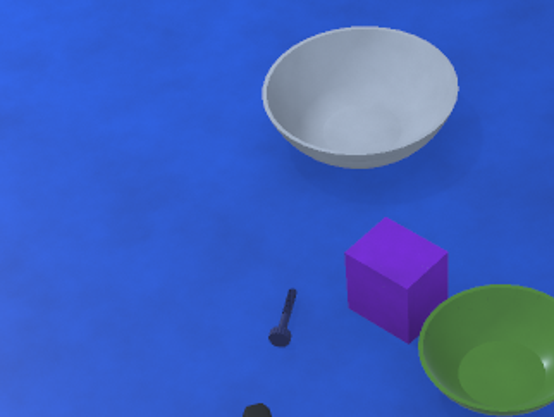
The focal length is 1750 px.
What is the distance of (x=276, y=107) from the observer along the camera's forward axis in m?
1.268

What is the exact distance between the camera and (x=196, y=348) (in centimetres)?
114.9

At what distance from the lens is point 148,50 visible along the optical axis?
54.11 inches

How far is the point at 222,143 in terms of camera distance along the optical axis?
50.82 inches
